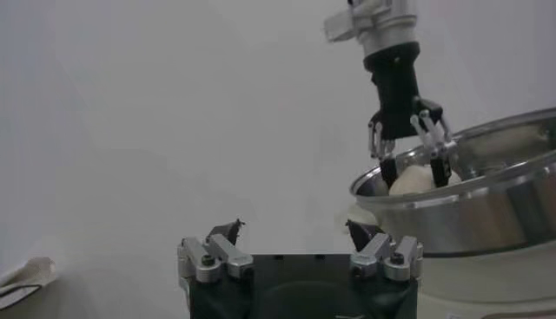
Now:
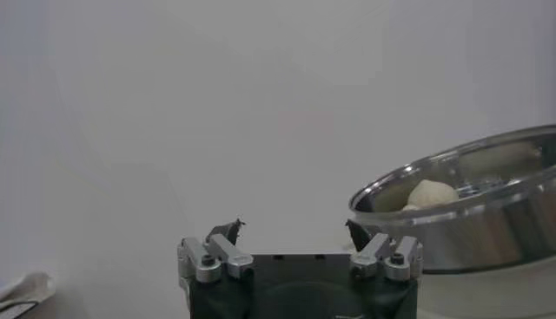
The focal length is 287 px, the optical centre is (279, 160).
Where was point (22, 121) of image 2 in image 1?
[19, 107]
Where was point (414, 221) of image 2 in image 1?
[416, 204]
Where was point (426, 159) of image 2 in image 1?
[429, 145]
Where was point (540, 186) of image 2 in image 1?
[546, 168]
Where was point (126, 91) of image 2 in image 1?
[123, 75]
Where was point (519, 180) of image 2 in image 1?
[524, 162]
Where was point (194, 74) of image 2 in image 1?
[192, 58]
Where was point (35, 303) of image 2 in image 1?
[38, 287]
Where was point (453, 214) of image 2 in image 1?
[456, 197]
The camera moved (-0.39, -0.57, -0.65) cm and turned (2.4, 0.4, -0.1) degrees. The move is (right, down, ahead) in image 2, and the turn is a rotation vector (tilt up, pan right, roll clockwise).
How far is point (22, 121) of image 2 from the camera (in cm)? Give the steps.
In image 1: (19, 107)
Lens distortion: small
With the camera's turn undone = (19, 107) rotated by (-2.4, -0.4, 0.1) degrees = (17, 119)
Disparity in x = 17 - 22 = -5 px, too small to triangulate
Depth ≈ 59.8 cm
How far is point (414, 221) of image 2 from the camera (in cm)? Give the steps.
In image 1: (416, 204)
Lens distortion: small
With the camera's turn undone = (416, 204) rotated by (-2.4, -0.4, 0.1) degrees = (414, 216)
Disparity in y = 216 - 221 = -5 px, too small to triangulate
Depth ≈ 29.4 cm
